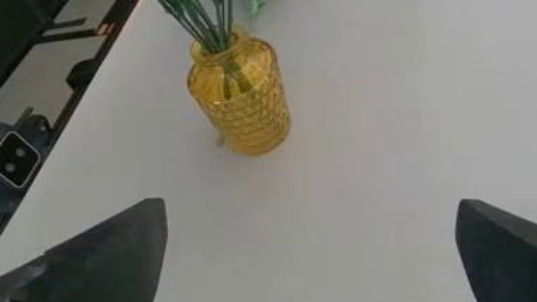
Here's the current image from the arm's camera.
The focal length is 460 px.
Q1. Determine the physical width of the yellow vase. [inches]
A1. About 2.6 inches

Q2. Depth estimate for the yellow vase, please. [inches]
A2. About 13.3 inches

